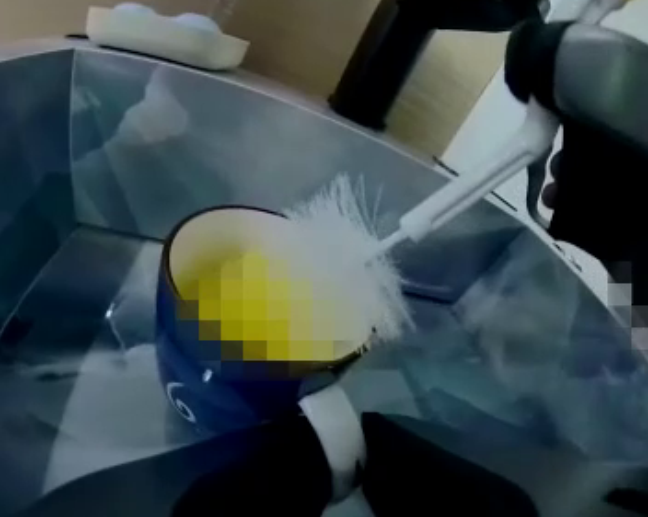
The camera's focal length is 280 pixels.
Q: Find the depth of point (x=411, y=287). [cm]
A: 28.2 cm from the camera.
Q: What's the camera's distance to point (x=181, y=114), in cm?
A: I'd say 15.5 cm.
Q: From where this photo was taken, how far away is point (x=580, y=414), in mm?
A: Approximately 168 mm.
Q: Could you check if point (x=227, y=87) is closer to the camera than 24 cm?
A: yes
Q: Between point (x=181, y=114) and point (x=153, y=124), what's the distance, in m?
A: 0.019 m
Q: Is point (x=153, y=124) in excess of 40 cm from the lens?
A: no
